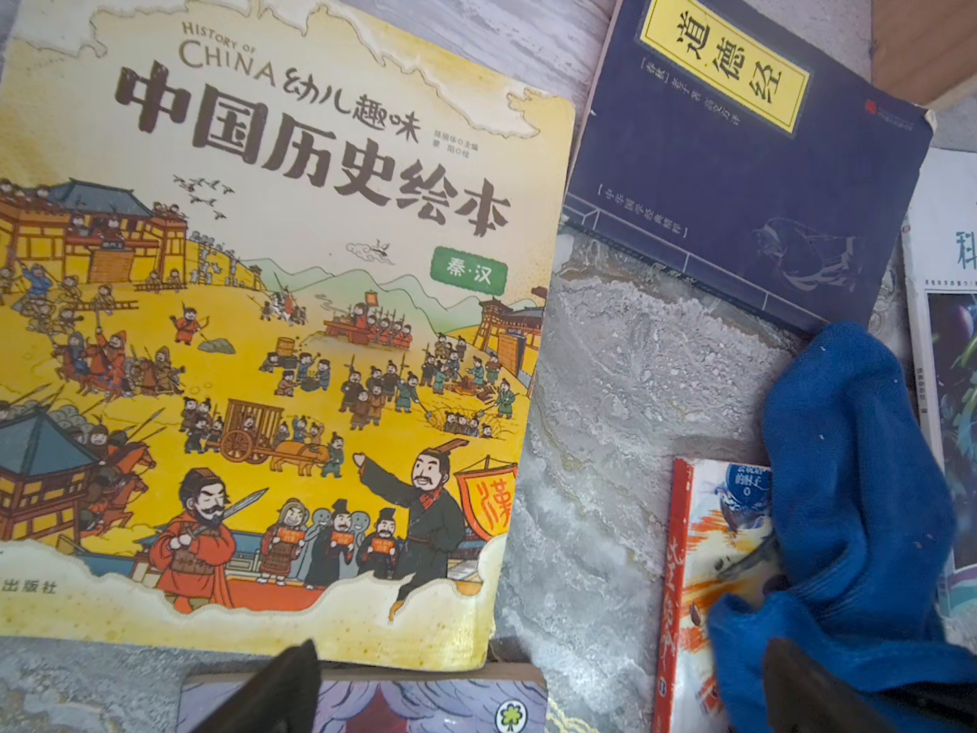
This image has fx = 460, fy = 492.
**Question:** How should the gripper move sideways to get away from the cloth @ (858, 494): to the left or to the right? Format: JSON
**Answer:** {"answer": "left"}

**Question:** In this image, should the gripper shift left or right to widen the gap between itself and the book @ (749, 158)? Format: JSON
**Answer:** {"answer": "left"}

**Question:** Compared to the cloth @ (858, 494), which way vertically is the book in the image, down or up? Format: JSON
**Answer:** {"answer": "up"}

